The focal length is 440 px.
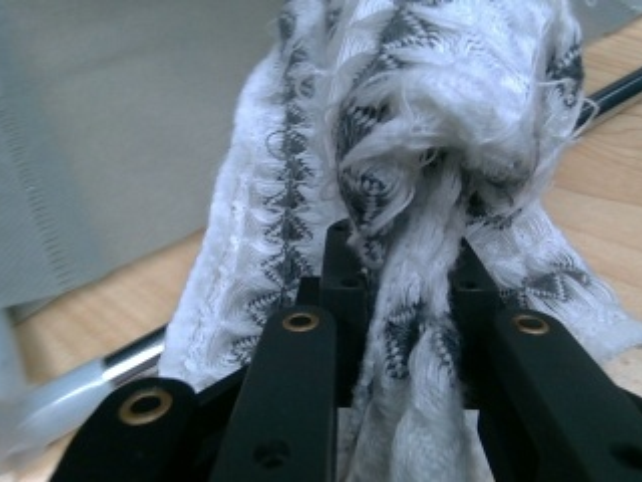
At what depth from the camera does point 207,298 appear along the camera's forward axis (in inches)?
3.66

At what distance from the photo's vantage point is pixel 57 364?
10.5cm

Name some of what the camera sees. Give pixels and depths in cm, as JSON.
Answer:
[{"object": "patterned cloth", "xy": [412, 131], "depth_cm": 7.6}]

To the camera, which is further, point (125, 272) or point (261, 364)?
point (125, 272)

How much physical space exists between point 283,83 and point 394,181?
52 millimetres

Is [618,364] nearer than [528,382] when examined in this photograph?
No

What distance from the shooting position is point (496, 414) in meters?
0.070

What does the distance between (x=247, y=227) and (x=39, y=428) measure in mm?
57

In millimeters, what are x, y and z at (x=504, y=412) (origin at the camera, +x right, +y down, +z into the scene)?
(30, 28, 68)

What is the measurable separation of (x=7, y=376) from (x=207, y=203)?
0.058 meters

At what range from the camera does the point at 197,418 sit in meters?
0.063

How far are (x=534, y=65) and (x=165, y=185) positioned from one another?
0.101 meters

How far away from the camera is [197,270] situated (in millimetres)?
100

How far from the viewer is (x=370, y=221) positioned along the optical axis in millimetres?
86

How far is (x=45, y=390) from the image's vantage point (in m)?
0.099

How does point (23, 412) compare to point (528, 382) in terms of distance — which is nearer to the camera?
point (528, 382)

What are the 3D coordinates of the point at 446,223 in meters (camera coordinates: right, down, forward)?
(0.025, -0.003, 0.085)

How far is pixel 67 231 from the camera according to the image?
123mm
